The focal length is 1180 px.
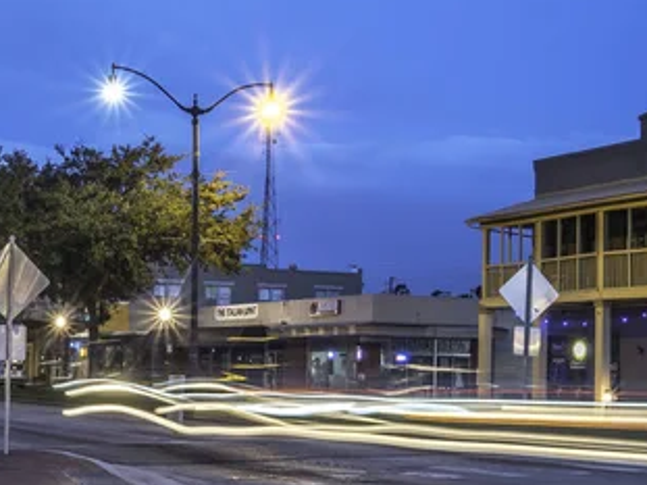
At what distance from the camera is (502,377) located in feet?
139

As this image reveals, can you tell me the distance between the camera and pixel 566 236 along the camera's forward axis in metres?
36.5

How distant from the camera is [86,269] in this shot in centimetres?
4440

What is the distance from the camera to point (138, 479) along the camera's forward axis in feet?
51.0

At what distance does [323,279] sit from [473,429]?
1915 inches

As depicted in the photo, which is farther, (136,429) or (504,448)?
(136,429)

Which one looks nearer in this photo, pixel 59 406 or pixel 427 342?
pixel 59 406

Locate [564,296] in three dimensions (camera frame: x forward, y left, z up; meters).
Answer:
(35.17, -7.17, -1.62)

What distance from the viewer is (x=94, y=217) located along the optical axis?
43653 mm

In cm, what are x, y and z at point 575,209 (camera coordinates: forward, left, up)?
(3460, -733, 96)

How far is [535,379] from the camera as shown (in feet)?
125

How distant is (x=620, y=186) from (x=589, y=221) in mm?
1651

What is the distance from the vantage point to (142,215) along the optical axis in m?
44.3

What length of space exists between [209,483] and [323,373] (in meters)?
34.1

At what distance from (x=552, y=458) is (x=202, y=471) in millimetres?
6312

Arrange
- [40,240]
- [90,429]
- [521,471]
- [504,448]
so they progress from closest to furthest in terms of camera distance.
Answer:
[521,471]
[504,448]
[90,429]
[40,240]

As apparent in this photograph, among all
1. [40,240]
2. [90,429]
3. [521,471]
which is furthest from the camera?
[40,240]

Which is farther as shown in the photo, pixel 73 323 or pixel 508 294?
pixel 73 323

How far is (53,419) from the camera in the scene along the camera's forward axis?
3039cm

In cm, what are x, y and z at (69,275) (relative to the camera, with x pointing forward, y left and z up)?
(4511, 980, -129)

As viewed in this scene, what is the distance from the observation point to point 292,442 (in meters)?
22.4

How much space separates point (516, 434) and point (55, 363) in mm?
42803

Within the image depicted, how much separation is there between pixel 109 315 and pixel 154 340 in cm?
681
